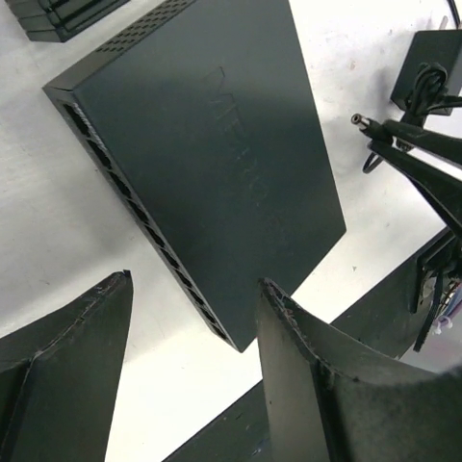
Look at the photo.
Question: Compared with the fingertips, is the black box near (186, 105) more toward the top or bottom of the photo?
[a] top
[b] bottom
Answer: a

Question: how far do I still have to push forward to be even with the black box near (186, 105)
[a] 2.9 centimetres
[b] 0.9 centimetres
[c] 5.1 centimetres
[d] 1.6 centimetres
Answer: c

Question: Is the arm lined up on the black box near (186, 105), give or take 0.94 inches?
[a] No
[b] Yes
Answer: a

